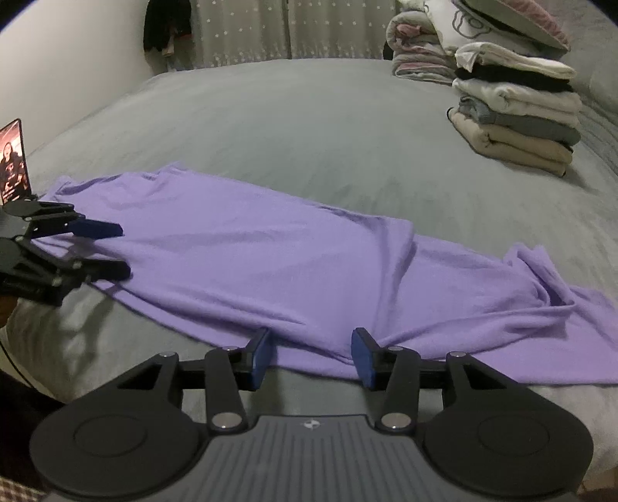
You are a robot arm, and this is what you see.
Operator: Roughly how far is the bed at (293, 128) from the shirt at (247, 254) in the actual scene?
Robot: 29.8 centimetres
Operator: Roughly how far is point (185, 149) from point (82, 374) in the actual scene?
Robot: 36.7 centimetres
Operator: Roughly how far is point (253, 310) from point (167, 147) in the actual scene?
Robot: 40.4 centimetres
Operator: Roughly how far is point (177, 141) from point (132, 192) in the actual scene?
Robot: 18.0 centimetres
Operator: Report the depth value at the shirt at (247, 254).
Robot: 21.2 centimetres
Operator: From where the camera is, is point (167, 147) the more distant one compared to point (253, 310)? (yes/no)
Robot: Yes
